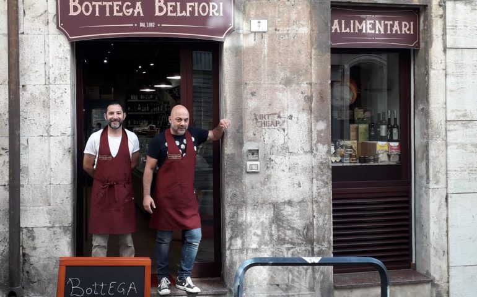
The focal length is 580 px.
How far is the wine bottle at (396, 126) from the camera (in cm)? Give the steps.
Edges: (394, 111), (395, 141)
Physical span ≈ 37.8 cm
Span in the image = √((395 − 394)² + (141 − 111)²) = 30 px
Depth = focal length × physical span / span in the image = 580 × 37.8 / 30 = 730.8 cm
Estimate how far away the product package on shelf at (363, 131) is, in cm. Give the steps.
Edges: (362, 124), (362, 141)
Physical span ≈ 21.9 cm
Span in the image = 141 − 124 = 17 px
Depth = focal length × physical span / span in the image = 580 × 21.9 / 17 = 747.2 cm
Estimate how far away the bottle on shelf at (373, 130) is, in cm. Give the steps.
Edges: (372, 121), (372, 141)
Physical span ≈ 25.1 cm
Span in the image = 141 − 121 = 20 px
Depth = focal length × physical span / span in the image = 580 × 25.1 / 20 = 727.9 cm
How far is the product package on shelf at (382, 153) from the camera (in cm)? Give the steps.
Edges: (382, 141), (382, 163)
Physical span ≈ 27.4 cm
Span in the image = 163 − 141 = 22 px
Depth = focal length × physical span / span in the image = 580 × 27.4 / 22 = 722.4 cm
